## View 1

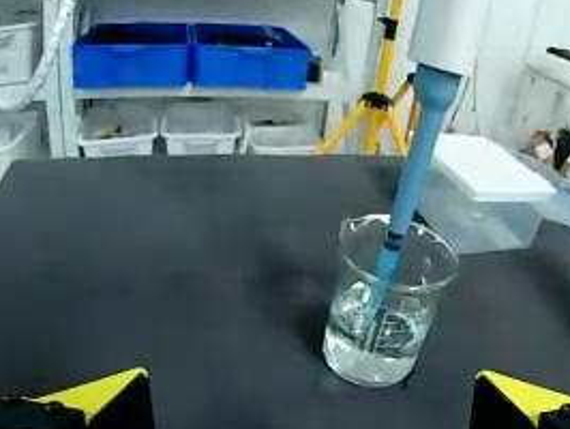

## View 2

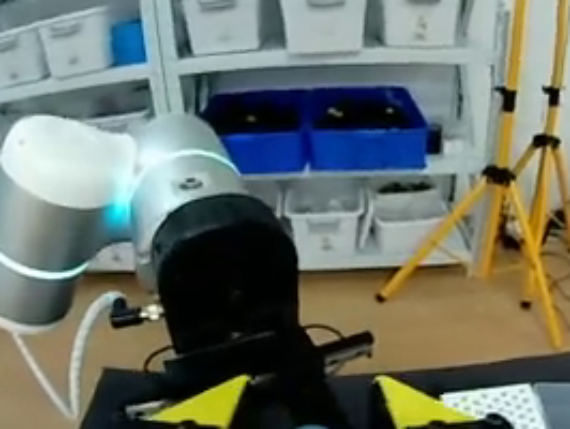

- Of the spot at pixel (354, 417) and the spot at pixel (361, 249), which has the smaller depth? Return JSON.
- {"result": "spot at pixel (354, 417)"}
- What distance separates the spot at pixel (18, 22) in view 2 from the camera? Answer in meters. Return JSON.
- {"result_m": 1.83}
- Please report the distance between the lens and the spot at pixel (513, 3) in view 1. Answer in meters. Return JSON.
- {"result_m": 2.15}
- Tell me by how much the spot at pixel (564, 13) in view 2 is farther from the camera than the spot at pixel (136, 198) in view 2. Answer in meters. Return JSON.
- {"result_m": 0.99}
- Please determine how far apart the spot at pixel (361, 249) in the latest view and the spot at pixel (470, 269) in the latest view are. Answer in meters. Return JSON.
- {"result_m": 0.49}
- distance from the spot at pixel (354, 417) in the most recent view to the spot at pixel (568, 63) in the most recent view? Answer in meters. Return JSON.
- {"result_m": 2.05}
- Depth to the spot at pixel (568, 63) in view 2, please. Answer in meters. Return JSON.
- {"result_m": 1.77}
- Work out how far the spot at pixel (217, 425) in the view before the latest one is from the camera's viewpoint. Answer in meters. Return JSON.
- {"result_m": 0.22}
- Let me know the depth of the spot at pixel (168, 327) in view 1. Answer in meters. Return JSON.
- {"result_m": 0.28}
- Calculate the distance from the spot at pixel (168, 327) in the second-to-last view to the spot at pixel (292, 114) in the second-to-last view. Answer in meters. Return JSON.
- {"result_m": 1.94}
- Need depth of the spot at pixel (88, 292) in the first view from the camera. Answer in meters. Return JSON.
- {"result_m": 0.29}
